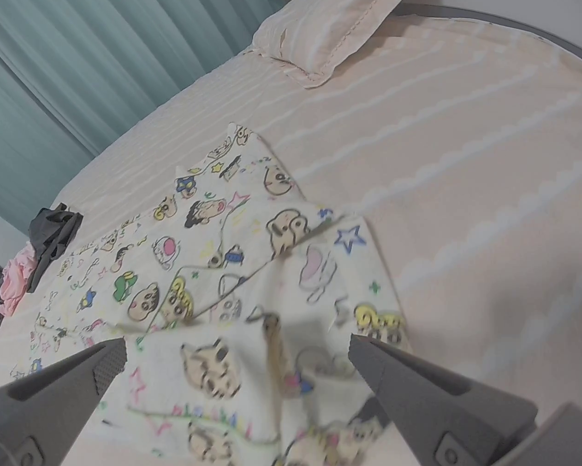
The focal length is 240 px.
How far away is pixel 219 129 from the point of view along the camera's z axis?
446 mm

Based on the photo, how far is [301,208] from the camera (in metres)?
0.204

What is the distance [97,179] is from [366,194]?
991mm

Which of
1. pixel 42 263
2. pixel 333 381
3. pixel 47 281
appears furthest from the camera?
pixel 42 263

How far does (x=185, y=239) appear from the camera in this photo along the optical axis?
27.5cm

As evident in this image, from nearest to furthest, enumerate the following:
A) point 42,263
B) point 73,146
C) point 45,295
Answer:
point 45,295, point 42,263, point 73,146

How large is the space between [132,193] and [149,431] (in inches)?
18.44

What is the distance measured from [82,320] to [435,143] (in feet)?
1.693

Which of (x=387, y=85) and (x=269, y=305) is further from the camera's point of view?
(x=387, y=85)

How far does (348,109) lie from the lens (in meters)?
0.313

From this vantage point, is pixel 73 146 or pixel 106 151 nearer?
pixel 106 151

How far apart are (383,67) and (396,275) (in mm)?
359

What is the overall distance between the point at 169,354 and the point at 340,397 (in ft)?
0.397

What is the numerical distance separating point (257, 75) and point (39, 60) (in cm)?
159.6

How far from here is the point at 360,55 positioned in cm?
41.0

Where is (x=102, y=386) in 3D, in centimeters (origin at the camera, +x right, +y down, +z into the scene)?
(-6.4, 5.7, 5.9)

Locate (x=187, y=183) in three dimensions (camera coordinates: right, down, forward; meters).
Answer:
(-0.163, -0.080, 0.348)

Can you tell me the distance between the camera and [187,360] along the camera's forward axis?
14.5 cm

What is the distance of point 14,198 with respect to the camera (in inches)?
48.22

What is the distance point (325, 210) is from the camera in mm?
196

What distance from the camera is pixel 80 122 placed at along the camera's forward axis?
1.126m

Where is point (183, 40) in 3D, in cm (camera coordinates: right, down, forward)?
(-56.4, -113.0, 104.9)

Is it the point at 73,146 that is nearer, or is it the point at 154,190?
the point at 154,190
